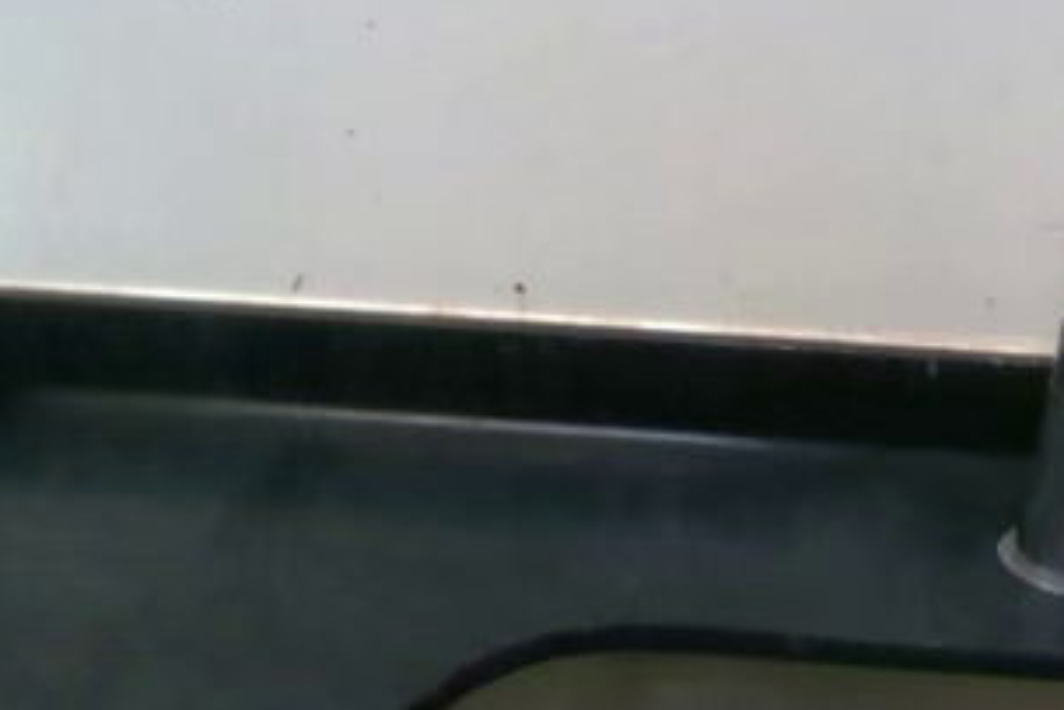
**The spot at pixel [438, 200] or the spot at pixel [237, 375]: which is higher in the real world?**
The spot at pixel [438, 200]

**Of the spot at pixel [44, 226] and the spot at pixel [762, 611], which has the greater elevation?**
The spot at pixel [44, 226]

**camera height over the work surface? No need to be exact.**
24 centimeters

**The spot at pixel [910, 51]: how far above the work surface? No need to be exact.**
17 centimeters

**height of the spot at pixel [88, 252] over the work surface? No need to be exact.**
6 centimeters

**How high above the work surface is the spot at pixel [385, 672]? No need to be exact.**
0 centimeters

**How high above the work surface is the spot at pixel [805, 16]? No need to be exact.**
18 centimeters

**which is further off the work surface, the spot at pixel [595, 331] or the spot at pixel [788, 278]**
The spot at pixel [788, 278]

